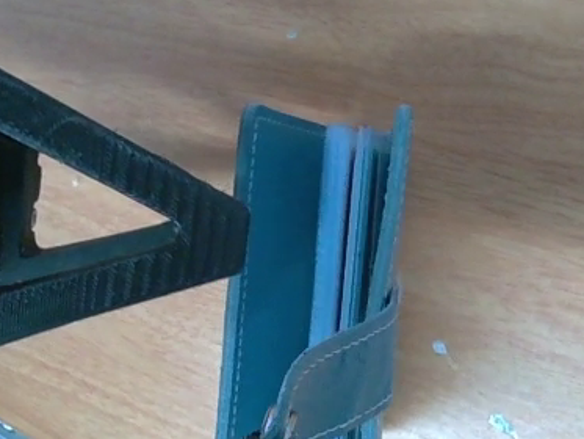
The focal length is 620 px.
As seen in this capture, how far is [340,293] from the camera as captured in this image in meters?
0.170

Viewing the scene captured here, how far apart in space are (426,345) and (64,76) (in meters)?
0.187

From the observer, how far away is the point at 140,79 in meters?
0.249

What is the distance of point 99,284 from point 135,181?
0.071 feet

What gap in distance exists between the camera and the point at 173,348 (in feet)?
0.804

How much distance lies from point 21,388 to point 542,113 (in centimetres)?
25.1

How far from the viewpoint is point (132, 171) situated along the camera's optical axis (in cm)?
11.9

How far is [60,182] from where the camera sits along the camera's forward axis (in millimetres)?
269

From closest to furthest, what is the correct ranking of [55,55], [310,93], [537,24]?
[537,24]
[310,93]
[55,55]

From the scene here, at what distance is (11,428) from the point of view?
11.30 inches

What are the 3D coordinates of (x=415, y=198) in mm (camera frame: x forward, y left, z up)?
(203, -40, 7)

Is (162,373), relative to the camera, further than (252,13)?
Yes

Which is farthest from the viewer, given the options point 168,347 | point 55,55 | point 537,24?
point 55,55

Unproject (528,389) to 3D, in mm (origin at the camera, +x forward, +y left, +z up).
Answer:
(189, -72, -52)

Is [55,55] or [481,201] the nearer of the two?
[481,201]

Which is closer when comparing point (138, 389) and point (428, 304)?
point (428, 304)

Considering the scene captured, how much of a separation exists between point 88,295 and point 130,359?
0.479ft

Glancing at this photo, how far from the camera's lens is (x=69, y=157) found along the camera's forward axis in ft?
0.371

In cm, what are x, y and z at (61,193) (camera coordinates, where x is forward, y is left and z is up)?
(26.9, 10.2, 1.1)

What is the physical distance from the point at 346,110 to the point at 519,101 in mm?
54

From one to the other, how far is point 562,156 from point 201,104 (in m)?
0.128

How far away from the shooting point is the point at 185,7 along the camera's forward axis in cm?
23.9

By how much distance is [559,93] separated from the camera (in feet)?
0.606
